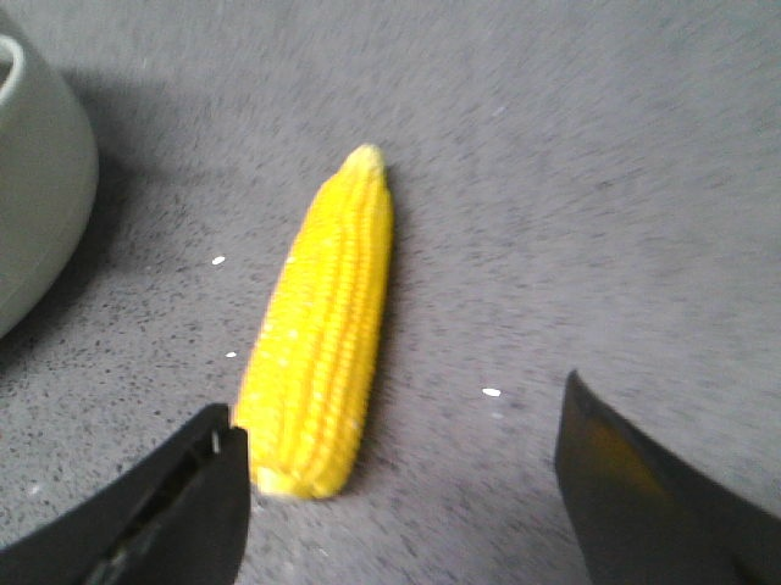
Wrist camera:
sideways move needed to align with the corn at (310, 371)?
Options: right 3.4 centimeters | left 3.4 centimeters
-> left 3.4 centimeters
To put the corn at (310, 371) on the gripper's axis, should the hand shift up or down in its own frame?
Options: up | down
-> down
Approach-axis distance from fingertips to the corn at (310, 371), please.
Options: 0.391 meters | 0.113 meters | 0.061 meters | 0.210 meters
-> 0.113 meters
